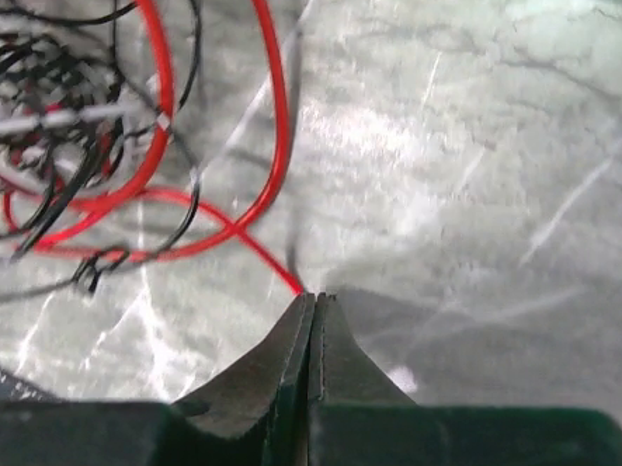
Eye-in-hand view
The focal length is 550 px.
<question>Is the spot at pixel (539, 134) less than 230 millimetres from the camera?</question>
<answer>Yep.</answer>
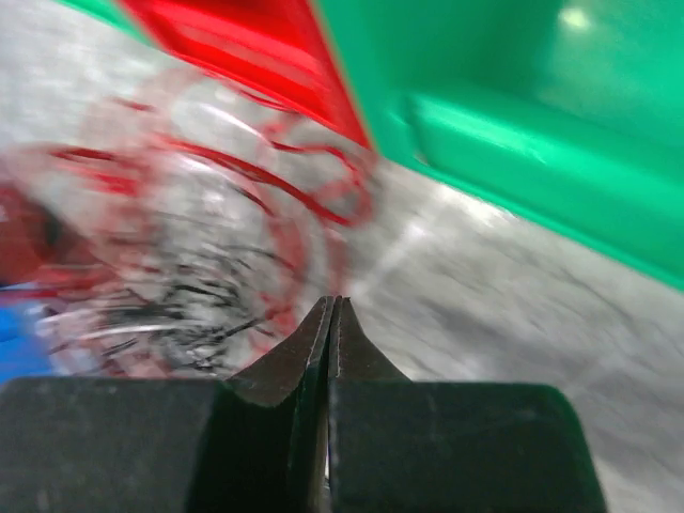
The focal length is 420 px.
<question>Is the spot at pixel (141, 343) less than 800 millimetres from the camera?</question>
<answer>Yep.</answer>
